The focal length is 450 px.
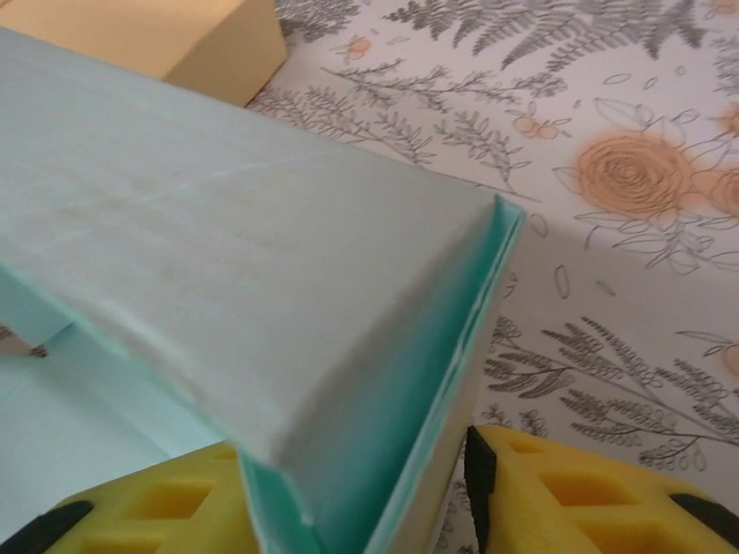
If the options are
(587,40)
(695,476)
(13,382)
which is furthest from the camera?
(587,40)

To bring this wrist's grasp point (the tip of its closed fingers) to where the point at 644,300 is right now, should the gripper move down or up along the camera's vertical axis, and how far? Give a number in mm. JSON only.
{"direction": "up", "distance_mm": 28}

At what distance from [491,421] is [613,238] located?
0.080 metres

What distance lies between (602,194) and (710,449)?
0.303ft

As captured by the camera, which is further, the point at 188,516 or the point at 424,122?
the point at 424,122

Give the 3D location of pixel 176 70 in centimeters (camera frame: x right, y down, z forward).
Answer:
(-8.1, -8.5, 18.4)

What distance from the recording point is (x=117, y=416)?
0.520 feet

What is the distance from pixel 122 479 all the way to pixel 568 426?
114 millimetres

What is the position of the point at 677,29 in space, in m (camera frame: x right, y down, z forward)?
(0.145, -0.118, 0.212)

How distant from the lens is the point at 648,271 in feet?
0.496

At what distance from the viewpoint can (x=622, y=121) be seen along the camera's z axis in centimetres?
18.7

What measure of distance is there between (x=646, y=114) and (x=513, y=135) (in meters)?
0.055

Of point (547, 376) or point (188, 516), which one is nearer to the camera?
point (188, 516)

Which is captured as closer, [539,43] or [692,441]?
[692,441]

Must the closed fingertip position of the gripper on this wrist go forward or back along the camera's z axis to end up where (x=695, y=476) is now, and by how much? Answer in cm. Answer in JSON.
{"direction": "forward", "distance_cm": 2.6}

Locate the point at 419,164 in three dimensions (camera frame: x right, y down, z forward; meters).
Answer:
(0.020, -0.048, 0.192)

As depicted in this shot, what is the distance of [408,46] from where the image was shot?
0.775 ft

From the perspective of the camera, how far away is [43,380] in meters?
0.176

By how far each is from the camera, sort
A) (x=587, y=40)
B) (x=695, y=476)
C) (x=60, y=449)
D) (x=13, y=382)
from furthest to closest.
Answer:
(x=587, y=40)
(x=13, y=382)
(x=60, y=449)
(x=695, y=476)

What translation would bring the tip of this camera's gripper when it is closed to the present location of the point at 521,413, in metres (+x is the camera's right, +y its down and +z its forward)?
(0.043, 0.005, 0.041)

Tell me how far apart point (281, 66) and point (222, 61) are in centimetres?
4.7

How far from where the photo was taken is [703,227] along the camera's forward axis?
15.6 centimetres

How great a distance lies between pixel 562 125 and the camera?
191mm

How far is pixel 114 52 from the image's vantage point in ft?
0.642

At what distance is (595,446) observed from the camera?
0.127 metres

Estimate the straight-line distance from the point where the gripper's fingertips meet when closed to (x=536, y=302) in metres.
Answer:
0.084

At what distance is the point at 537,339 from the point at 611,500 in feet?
0.267
